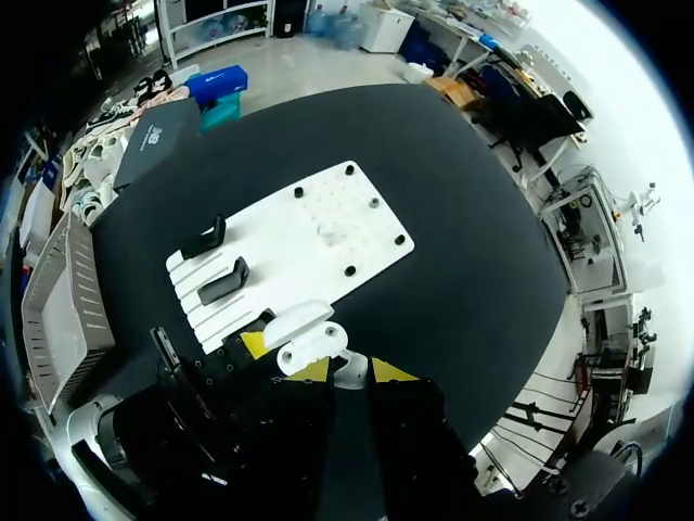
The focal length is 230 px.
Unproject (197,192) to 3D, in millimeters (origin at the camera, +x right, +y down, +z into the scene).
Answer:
(-219, -114, 258)

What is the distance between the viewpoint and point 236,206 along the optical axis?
0.876ft

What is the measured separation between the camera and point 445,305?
0.30 meters

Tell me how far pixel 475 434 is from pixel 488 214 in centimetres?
39.8

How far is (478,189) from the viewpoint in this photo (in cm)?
37.2

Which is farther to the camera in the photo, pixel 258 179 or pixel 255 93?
pixel 255 93

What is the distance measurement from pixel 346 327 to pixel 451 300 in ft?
0.52

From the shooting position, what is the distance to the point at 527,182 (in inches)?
65.15

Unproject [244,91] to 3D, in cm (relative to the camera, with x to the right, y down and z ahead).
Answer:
(-82.9, -139.9, 120.8)

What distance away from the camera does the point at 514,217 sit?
1.265 feet

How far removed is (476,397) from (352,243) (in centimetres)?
30.9

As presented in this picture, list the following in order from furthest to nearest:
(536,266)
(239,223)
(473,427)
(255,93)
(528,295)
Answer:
(255,93) > (536,266) > (528,295) > (473,427) > (239,223)

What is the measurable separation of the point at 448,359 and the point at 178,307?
0.37 metres

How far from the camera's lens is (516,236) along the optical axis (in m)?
0.38

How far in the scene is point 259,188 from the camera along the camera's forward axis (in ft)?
0.92

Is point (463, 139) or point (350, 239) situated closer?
point (350, 239)

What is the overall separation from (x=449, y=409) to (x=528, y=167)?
2666mm

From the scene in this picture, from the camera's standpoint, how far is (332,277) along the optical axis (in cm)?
26.8

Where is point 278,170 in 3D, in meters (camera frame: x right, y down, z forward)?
(-0.104, -0.144, 0.290)

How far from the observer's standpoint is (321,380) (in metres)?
0.10

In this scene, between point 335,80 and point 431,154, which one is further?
point 335,80

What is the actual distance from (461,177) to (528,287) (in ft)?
0.84

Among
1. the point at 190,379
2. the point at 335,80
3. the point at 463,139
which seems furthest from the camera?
the point at 335,80
